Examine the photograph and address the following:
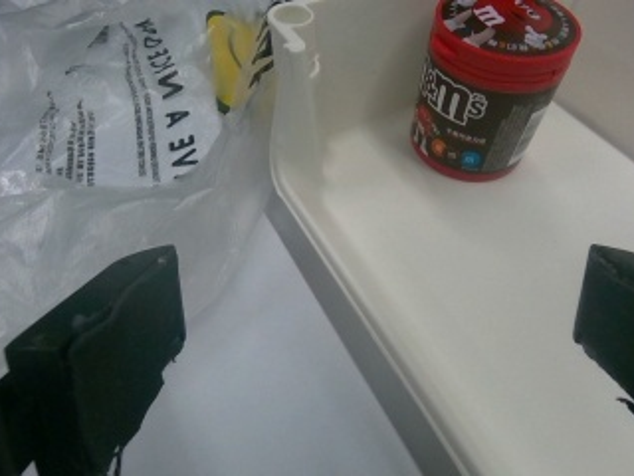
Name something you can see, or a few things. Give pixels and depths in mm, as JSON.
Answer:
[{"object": "red candy tub", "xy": [492, 84], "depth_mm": 178}]

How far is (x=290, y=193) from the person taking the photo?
19.4 centimetres

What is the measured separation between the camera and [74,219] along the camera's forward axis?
17.4 cm

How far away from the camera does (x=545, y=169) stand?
232 mm

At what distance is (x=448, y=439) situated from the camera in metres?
0.134

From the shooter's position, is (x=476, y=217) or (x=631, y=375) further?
(x=476, y=217)

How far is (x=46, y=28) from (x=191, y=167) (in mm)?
116

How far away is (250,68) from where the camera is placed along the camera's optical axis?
0.799 feet

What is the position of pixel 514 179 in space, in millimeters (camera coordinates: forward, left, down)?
(228, -108, -32)

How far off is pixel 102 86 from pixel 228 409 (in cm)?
20.7

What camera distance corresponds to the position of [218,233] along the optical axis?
0.168 m

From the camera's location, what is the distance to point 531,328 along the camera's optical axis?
0.590 ft

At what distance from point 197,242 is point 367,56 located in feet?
0.418

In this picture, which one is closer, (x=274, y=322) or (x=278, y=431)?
(x=278, y=431)

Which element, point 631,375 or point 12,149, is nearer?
point 631,375

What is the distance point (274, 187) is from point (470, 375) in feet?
0.385

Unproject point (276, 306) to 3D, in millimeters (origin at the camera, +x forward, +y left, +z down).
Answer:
(190, 17, 30)

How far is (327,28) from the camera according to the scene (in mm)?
195
